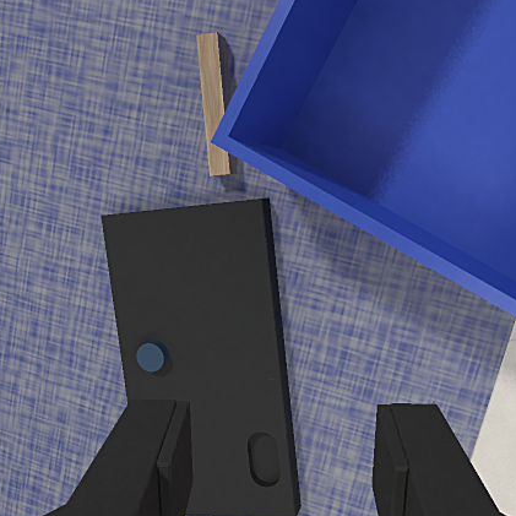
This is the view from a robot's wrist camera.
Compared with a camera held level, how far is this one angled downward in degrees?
About 73°

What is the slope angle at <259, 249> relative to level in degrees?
About 1°

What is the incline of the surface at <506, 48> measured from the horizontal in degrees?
About 0°

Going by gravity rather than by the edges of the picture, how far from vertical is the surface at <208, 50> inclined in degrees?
About 90°

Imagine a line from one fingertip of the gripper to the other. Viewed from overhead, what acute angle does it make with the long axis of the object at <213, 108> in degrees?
About 85°

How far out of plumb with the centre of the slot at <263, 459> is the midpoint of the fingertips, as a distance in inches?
About 4.0 inches

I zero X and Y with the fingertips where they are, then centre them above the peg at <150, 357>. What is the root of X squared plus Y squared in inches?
About 4.5 inches

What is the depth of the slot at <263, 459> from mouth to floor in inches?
About 0.2 inches

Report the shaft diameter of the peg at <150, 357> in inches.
About 0.6 inches

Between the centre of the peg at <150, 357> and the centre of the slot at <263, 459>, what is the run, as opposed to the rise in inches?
About 3.0 inches

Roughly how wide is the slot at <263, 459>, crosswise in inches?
About 0.6 inches

